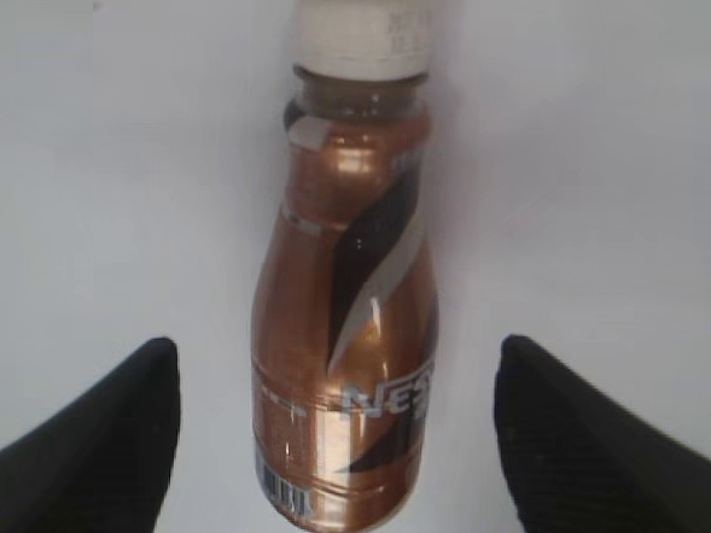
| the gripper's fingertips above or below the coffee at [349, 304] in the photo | below |
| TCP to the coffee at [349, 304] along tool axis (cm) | 3 |
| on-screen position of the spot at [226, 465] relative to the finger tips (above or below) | below |
